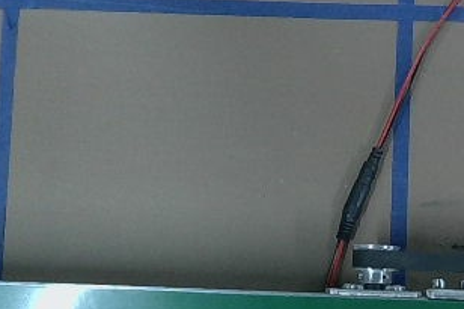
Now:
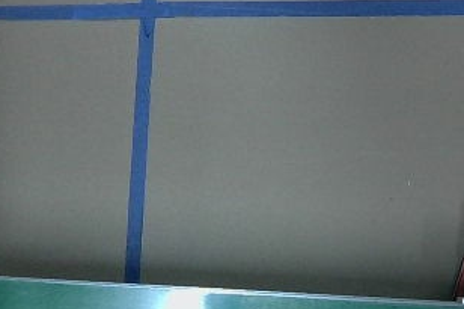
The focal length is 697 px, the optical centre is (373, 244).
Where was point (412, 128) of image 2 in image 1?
[284, 127]
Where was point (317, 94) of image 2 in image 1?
[189, 91]
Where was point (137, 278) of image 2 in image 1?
[0, 276]
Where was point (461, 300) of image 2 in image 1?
[329, 291]
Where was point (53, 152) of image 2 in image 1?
out of view
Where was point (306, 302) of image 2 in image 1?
[177, 296]
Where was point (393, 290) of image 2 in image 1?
[267, 285]
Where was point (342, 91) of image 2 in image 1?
[215, 89]
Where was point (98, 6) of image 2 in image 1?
out of view
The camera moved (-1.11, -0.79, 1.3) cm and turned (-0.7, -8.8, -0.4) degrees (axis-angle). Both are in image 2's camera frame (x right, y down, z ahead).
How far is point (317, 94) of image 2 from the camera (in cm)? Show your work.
In image 1: (189, 91)
Lens distortion: small
Without the rotation = (189, 91) rotated by (0.7, 8.8, 0.4) degrees = (301, 86)
Disparity in x = 301 − 317 = -16 px
Pixels from centre = 301 − 373 = -72 px
Depth = (focal length × move right − pixels from centre × move ahead) / disparity = (697 × (-1.11) − (-72) × 1.3) / (-16) = (-773.67 − (-93.6)) / (-16) = -680.07 / (-16) = 42.5 cm
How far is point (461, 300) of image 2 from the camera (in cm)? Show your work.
In image 1: (329, 291)
Lens distortion: small
Without the rotation = (329, 291) rotated by (0.7, 8.8, 0.4) degrees = (436, 283)
Disparity in x = 436 − 461 = -25 px
Pixels from centre = 436 − 373 = 63 px
Depth = (focal length × move right − pixels from centre × move ahead) / disparity = (697 × (-1.11) − 63 × 1.3) / (-25) = (-773.67 − 81.9) / (-25) = -855.57 / (-25) = 34.2 cm
